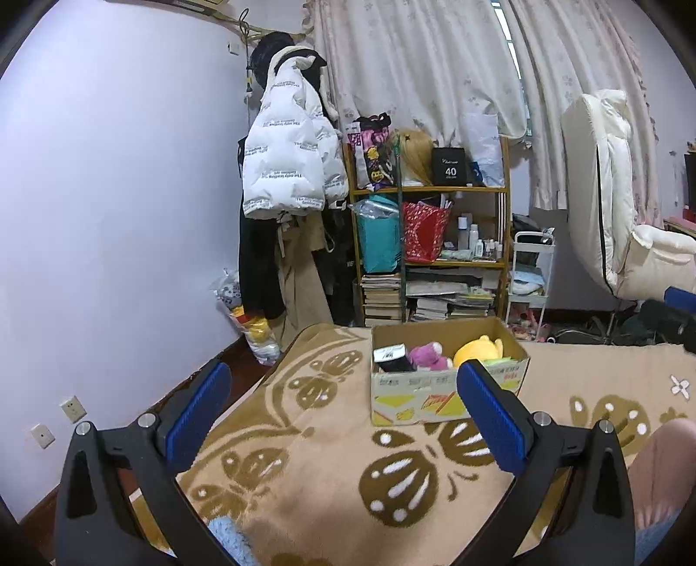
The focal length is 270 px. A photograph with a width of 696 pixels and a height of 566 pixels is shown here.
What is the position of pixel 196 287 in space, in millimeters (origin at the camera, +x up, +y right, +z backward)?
(-15, -664, -1083)

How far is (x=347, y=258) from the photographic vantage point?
1330mm

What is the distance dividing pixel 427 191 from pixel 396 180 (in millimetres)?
145

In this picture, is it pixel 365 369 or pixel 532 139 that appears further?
pixel 532 139

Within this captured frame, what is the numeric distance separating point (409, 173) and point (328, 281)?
650mm

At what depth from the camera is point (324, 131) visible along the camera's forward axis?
0.961 meters

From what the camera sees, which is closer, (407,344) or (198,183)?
(407,344)

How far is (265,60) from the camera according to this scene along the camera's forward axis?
0.937 meters

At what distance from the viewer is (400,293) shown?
3.723 ft

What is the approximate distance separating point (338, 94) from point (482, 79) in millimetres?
717

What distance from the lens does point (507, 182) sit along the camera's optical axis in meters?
0.889

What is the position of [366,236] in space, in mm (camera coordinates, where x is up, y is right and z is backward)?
(202, 95, -1117)

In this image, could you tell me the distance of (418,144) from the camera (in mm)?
1004

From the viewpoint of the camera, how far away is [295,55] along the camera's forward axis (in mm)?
861

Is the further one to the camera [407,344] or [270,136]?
[270,136]

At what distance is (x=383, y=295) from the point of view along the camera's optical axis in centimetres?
121.7

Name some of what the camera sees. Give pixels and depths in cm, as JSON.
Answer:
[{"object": "tan blanket", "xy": [304, 469], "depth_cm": 31.4}, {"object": "pink plush", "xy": [429, 355], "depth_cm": 38.5}, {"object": "yellow plush", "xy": [476, 350], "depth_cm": 42.5}, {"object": "white label", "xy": [391, 355], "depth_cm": 35.1}]

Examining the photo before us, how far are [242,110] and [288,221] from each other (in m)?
0.783
